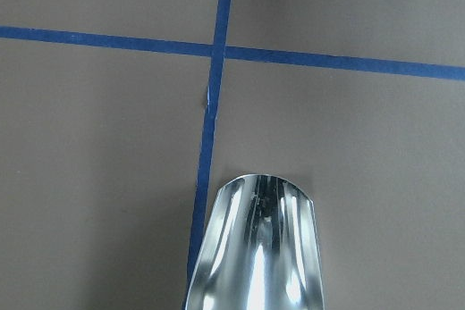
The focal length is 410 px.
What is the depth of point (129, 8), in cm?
34.4
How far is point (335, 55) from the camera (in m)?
0.325
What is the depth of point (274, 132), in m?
0.330
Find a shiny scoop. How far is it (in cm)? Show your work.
Position in the image: (257, 269)
Edge pixels: (196, 261), (320, 261)
Apparent size = 320 - 196 = 124 px
True size ≈ 9.4 cm
Distance from the camera = focal length × true size / apparent size = 410 × 9.4 / 124 = 31.1 cm
